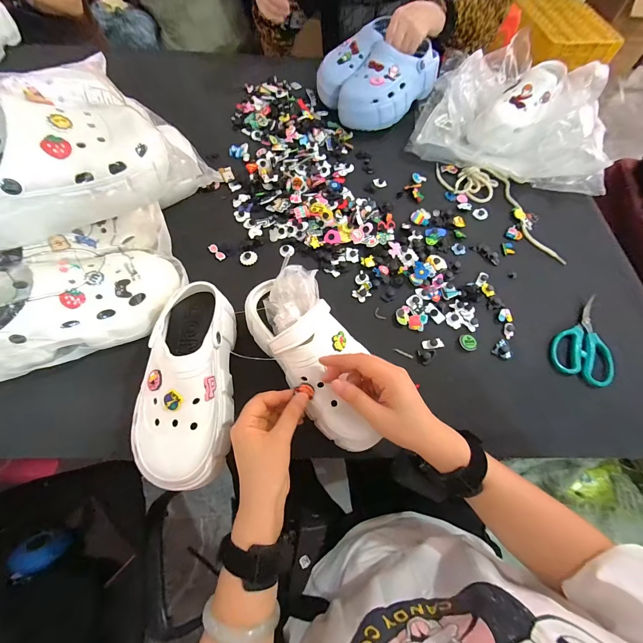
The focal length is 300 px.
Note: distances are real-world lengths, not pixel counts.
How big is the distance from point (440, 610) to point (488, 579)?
2.07 inches

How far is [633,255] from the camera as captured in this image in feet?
3.740

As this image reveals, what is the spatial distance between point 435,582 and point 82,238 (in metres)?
0.588

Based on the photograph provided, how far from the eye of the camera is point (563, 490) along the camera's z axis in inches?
26.73

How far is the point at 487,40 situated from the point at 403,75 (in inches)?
11.53

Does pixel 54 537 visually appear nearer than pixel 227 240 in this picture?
No

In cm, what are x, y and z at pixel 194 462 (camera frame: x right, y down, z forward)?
(-13.3, 14.8, 31.7)

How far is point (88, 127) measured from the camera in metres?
0.356

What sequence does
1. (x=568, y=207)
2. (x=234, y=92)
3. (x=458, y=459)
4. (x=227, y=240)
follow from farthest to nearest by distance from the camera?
(x=234, y=92) > (x=568, y=207) > (x=227, y=240) > (x=458, y=459)

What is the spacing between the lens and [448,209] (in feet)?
1.911

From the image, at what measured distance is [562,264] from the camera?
1.755ft

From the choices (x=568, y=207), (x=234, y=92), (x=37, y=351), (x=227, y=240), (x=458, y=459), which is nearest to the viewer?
(x=458, y=459)

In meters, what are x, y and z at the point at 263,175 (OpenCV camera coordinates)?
(-0.112, -0.283, 0.588)

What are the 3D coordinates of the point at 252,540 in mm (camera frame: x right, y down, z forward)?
(-65, 204, 283)

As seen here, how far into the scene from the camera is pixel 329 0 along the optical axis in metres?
0.844

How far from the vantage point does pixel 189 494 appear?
3.470 feet

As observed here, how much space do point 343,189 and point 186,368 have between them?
0.456 metres

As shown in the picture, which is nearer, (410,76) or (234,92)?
(410,76)

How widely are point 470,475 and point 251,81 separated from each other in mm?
961

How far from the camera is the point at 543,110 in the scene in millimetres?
622

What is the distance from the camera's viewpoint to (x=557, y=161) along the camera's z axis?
0.601m

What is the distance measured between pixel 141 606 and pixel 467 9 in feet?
4.605

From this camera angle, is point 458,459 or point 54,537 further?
point 54,537
